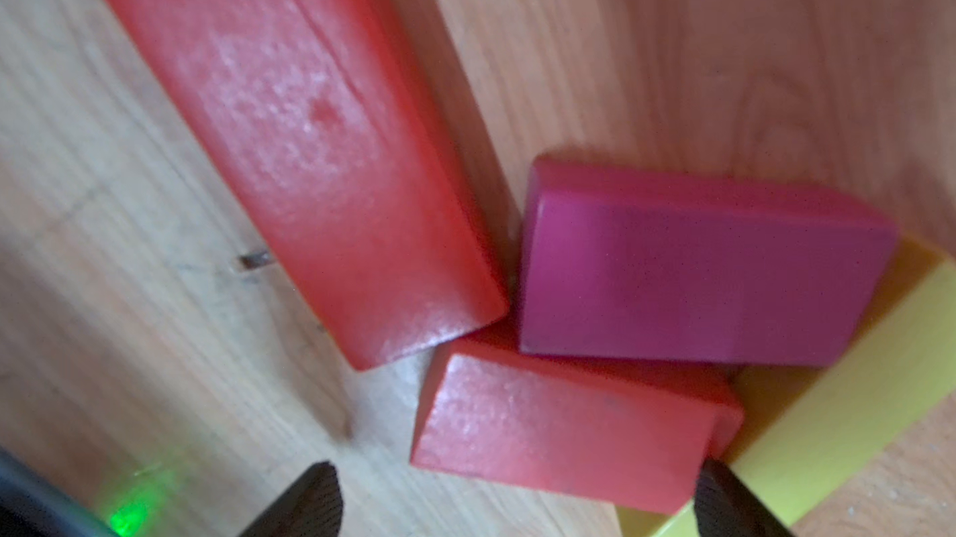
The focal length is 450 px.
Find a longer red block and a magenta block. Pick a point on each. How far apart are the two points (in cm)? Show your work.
Longer red block: at (259, 17), depth ≈ 5.5 cm
Magenta block: at (671, 266), depth ≈ 7.4 cm
Gap across the image ≈ 6.4 cm
Depth gap = 7.4 - 5.5 = 1.9 cm
Straight-line distance = sqrt(gap across the image^2 + depth gap^2) = sqrt(6.4^2 + 1.9^2) = 6.7 cm
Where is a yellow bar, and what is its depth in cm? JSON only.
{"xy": [823, 417], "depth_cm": 9.2}
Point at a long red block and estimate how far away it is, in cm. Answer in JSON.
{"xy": [608, 431], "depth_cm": 8.7}
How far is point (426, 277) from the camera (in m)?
0.072
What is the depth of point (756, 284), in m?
0.077
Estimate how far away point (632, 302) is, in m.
0.077
